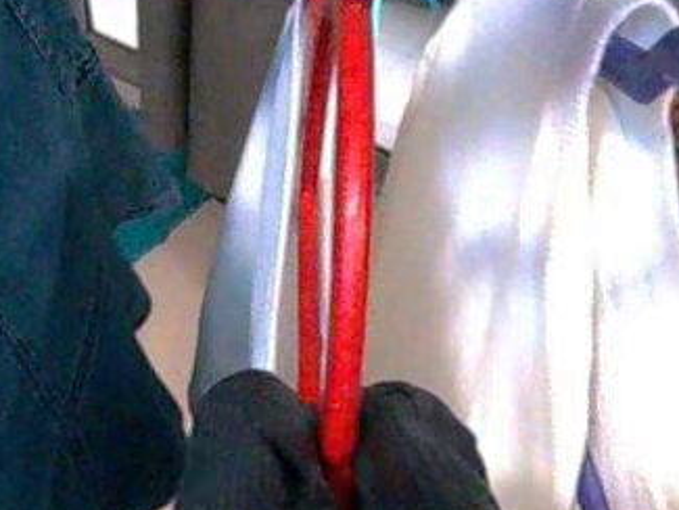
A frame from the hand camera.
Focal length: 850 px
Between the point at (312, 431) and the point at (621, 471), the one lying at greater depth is the point at (621, 471).
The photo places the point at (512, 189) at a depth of 15.2 cm.
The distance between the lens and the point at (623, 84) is 15.3 cm.
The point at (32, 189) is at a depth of 32.0 cm.
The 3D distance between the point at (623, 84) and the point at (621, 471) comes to 6.5 cm.
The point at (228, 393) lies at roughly 8.4 cm from the camera.
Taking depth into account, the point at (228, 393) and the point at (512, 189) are 8.2 cm apart.
